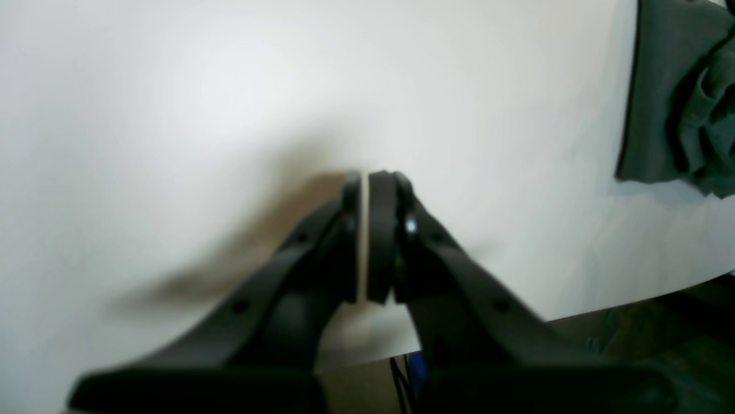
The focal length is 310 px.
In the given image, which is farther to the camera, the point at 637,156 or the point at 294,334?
the point at 637,156

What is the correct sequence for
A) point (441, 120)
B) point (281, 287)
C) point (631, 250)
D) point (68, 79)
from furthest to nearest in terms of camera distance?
1. point (631, 250)
2. point (441, 120)
3. point (68, 79)
4. point (281, 287)

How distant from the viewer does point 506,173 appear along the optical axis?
0.214 meters

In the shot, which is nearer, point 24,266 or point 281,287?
point 281,287

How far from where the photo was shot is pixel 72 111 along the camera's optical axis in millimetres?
137

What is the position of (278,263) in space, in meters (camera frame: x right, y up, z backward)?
(-0.024, -0.014, -0.079)

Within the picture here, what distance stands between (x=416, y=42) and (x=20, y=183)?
0.204m

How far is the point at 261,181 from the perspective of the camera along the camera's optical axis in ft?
0.554

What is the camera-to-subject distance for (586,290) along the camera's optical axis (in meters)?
0.276

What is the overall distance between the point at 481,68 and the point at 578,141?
0.323 ft

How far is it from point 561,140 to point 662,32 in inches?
3.76

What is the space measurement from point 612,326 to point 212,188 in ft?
6.243

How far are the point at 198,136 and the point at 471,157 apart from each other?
0.517 ft

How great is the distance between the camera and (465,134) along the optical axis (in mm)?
197

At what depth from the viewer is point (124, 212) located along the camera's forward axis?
15.4 centimetres

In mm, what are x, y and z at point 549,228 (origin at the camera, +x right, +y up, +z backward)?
(136, -14, -241)

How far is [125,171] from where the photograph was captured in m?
0.149

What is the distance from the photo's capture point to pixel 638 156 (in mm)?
226

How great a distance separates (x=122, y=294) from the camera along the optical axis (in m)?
0.164

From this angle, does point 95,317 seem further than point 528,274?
No

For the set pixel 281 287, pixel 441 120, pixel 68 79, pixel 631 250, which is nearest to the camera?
pixel 281 287

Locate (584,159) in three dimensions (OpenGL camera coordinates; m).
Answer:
(0.157, 0.038, -0.231)

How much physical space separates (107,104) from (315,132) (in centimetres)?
9.4
